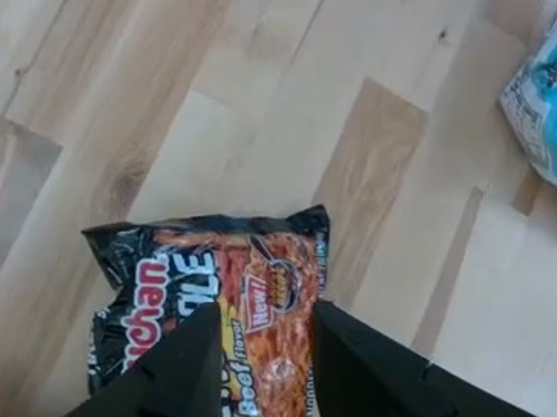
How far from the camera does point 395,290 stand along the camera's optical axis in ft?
0.97

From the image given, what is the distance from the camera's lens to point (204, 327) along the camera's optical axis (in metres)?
0.09

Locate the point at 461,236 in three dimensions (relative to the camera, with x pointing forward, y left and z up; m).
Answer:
(0.313, -0.109, -0.018)

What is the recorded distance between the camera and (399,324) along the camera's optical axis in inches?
11.58

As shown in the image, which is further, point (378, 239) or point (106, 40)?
point (378, 239)

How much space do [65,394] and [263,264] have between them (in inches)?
4.60

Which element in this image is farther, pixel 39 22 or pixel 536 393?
pixel 536 393

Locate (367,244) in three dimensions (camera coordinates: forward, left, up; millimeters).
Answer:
(292, -50, -21)

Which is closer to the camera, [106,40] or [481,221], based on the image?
[106,40]

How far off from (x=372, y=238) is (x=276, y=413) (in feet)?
0.38

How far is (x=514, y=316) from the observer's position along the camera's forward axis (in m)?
0.32

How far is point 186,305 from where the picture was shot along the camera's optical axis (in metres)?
0.21

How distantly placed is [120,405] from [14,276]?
0.20 metres

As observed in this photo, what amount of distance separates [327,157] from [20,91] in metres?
0.17

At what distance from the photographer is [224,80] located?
273 mm

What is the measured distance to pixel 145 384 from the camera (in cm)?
6.5

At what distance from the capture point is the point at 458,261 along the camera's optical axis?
31.1 cm
